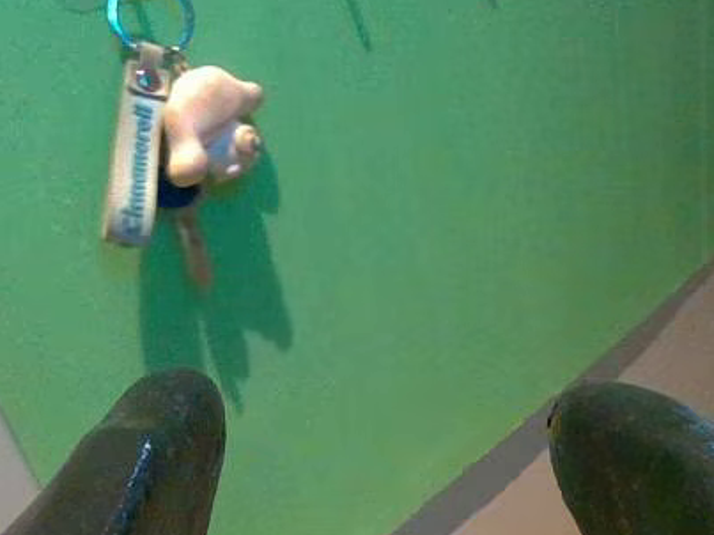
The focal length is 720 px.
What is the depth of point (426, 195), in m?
0.359
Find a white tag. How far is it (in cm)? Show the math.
Location: (131, 190)
Edge pixels: (115, 141), (159, 147)
Size in the image = sqrt((159 - 115)^2 + (147 - 141)^2) = 44 px
Physical size: about 1.4 cm
Distance from the camera = focal length * physical size / size in the image = 720 * 1.4 / 44 = 22.9 cm
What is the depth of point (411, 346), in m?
0.370
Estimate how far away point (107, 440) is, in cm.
7.5
